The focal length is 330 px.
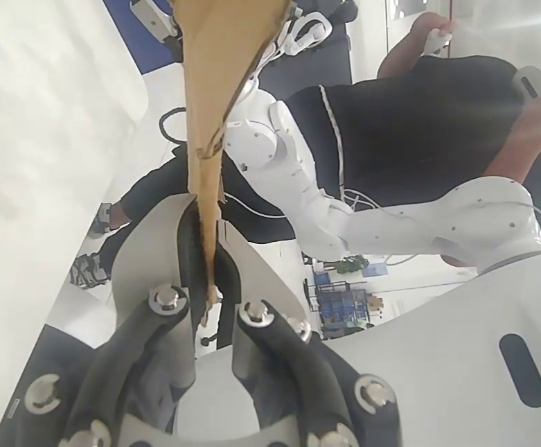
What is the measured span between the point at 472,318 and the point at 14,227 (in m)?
0.494

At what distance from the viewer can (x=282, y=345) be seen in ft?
0.277

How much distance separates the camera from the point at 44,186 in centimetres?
31.6

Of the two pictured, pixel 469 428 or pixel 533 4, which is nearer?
pixel 469 428

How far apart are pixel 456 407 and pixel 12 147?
1.708ft

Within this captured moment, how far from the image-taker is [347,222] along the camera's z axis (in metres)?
0.679

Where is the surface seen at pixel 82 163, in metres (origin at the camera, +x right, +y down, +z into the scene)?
(-0.233, -0.076, 0.382)

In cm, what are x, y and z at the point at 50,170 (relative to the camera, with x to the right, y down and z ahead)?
(-24.0, -5.9, 33.0)

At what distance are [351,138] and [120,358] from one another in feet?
2.393

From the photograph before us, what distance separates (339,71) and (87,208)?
385.3 cm

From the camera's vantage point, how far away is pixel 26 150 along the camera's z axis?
302 millimetres

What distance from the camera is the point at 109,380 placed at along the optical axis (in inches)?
2.59

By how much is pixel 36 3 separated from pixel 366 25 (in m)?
7.107

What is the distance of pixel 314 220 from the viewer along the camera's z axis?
0.657 m

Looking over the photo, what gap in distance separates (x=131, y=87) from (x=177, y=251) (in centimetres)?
53.8

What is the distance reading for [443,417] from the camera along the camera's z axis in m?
0.363

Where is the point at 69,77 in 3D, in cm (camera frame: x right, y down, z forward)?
(-25.4, -18.7, 38.5)

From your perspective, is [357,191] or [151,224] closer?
[151,224]

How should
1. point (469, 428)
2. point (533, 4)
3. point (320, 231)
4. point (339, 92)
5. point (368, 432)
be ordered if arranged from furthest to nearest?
point (533, 4), point (339, 92), point (320, 231), point (469, 428), point (368, 432)

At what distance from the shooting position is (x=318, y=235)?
683 millimetres

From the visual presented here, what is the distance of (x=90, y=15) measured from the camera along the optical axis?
45.2 centimetres

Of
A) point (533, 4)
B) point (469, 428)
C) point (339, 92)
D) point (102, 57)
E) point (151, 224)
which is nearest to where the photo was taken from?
point (151, 224)

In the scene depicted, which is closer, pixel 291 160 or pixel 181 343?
pixel 181 343
